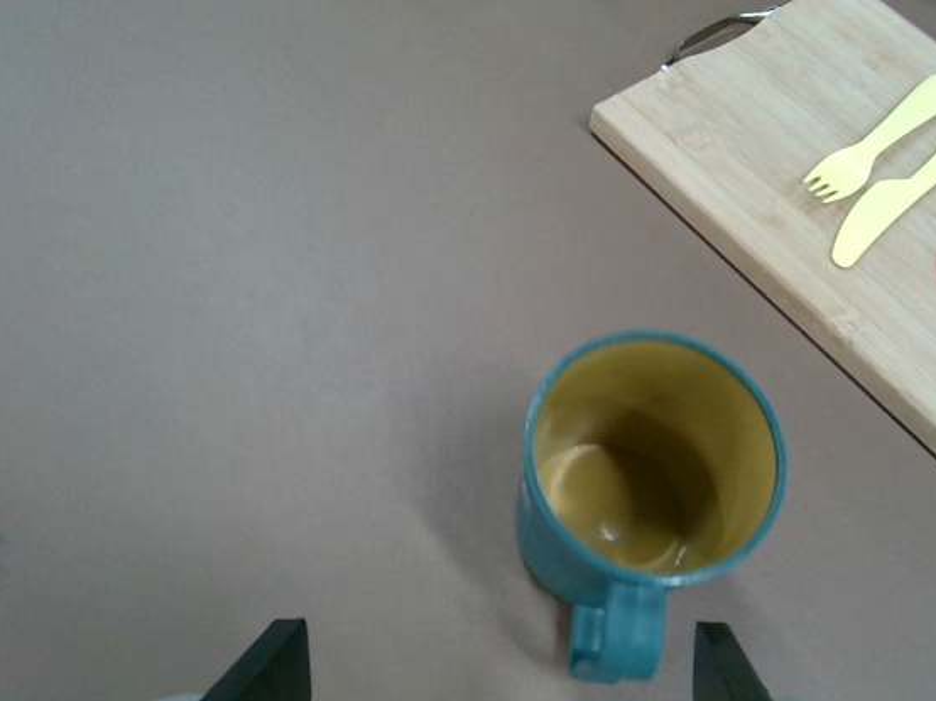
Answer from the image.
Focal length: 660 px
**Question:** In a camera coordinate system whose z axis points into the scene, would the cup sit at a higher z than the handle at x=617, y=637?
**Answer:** yes

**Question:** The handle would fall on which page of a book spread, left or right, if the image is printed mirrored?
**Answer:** left

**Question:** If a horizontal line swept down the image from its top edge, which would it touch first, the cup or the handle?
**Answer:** the cup

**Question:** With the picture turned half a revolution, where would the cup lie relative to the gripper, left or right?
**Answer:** left

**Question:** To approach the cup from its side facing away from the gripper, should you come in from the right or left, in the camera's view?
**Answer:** right

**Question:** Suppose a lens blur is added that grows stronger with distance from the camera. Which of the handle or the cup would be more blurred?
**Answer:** the cup

